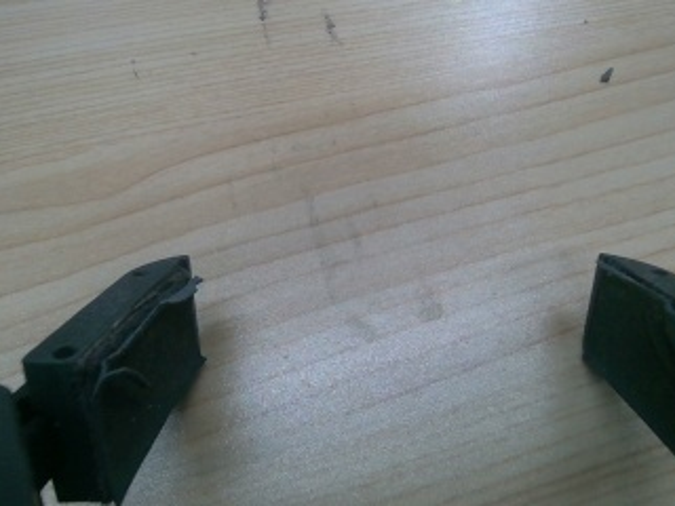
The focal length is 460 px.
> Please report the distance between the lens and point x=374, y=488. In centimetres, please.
9.3
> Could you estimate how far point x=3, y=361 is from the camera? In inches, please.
4.1
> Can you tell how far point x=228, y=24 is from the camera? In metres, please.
0.154
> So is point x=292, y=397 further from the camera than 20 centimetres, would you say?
no
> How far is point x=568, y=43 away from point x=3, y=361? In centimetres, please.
18.2
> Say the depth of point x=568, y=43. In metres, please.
0.148
